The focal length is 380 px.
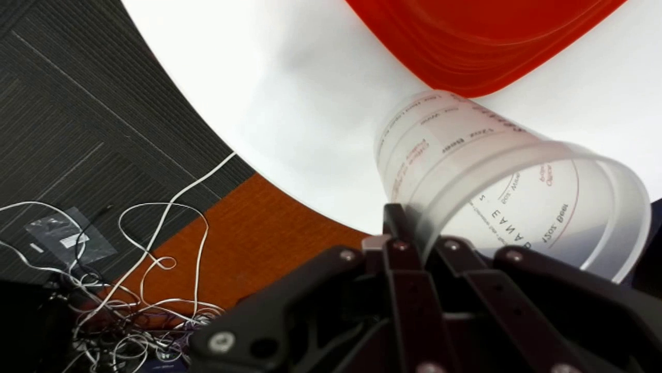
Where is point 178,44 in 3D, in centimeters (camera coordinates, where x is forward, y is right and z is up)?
(24.2, -9.9, 9.1)

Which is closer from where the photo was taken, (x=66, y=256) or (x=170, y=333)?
(x=66, y=256)

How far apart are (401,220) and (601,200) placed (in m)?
0.10

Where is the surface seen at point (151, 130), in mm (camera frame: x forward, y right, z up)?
(1043, -502, 155)

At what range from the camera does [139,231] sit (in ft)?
4.03

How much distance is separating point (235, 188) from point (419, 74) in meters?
1.01

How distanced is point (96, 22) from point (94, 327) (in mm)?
1126

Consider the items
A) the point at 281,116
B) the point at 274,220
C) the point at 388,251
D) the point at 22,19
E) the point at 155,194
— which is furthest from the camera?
the point at 274,220

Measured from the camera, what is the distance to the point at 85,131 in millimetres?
1017

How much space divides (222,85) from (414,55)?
129 mm

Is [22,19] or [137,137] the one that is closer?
[22,19]

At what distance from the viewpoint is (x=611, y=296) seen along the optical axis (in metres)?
0.10

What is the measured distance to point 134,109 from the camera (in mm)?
1003

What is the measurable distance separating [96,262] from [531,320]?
1.47 metres

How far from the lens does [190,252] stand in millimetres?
1313

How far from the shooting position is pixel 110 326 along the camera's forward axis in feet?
4.71

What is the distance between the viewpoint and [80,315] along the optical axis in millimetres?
1389

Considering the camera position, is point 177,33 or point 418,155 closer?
point 418,155

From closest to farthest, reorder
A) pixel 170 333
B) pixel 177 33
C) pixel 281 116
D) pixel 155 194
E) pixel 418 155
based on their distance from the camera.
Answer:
pixel 418 155 → pixel 177 33 → pixel 281 116 → pixel 155 194 → pixel 170 333

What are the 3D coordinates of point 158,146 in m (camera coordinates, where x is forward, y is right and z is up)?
(1.073, -0.496, 0.115)

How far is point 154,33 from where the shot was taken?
0.784ft

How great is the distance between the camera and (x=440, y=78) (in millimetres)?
260

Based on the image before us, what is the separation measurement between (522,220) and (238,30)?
204 mm
